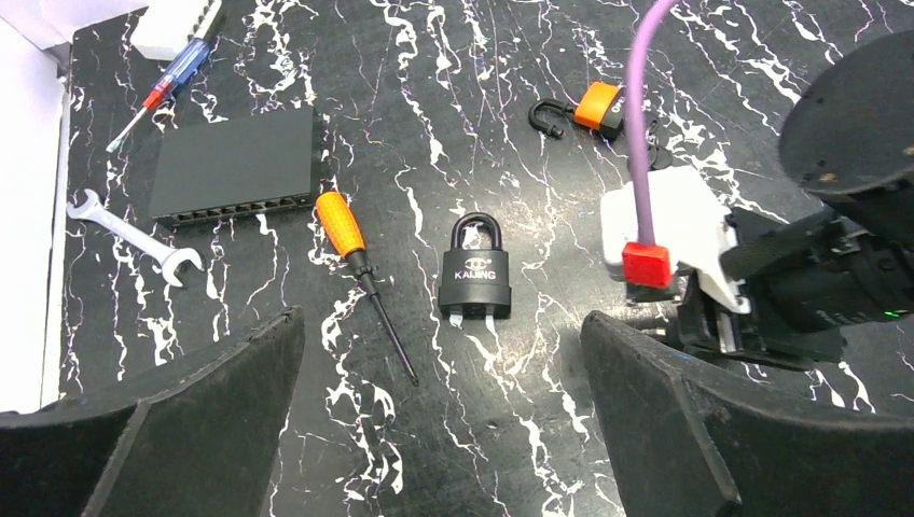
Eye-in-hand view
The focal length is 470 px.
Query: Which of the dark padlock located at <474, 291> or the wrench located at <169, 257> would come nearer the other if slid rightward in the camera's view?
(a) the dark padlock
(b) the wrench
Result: b
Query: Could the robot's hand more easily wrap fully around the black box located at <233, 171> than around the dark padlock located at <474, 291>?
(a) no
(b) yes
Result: a
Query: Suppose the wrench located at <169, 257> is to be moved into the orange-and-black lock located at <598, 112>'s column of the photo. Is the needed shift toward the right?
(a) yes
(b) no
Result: a
